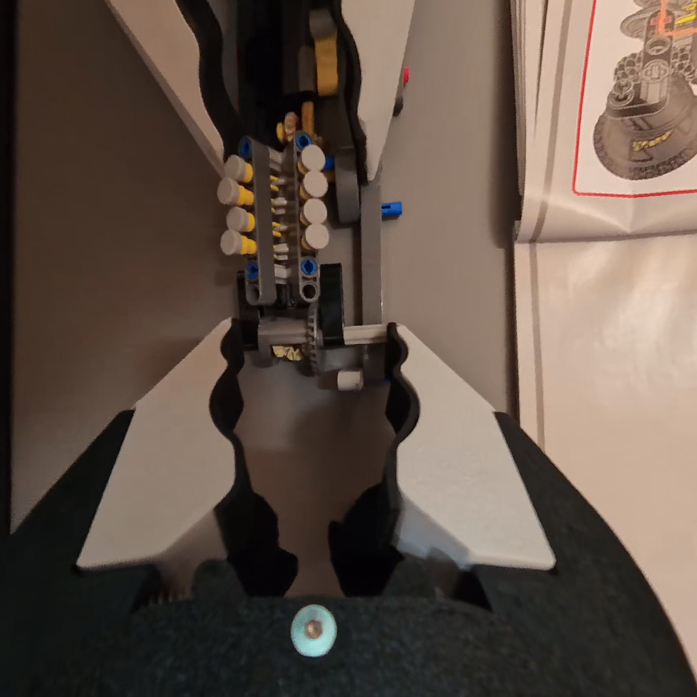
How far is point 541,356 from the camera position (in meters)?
0.144

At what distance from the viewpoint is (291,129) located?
0.150 m

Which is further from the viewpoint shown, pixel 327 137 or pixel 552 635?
pixel 327 137

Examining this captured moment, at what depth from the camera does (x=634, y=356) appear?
13.9cm

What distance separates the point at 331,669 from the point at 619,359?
139 mm

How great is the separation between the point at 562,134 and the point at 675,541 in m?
0.143

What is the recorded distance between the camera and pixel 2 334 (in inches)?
7.24

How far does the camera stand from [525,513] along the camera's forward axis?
7.0 centimetres

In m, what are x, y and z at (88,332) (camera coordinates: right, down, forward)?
(-0.131, -0.008, 0.181)

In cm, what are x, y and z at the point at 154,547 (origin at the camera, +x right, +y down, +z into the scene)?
(-3.2, 3.3, 5.9)

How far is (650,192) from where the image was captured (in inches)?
5.11

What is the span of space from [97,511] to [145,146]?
0.169 metres

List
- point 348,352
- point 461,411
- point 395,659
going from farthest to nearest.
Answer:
point 348,352 → point 461,411 → point 395,659

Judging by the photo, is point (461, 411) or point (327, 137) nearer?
point (461, 411)

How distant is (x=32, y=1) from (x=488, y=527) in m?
0.285

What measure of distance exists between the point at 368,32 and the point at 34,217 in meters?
0.181

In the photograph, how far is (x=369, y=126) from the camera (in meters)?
0.125

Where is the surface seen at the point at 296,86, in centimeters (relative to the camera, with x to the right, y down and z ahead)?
(-2.1, -10.1, 15.3)

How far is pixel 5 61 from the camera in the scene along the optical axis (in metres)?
0.177

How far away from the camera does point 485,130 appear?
148mm

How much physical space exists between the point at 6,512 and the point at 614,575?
10.61 inches

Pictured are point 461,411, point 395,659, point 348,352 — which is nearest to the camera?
point 395,659
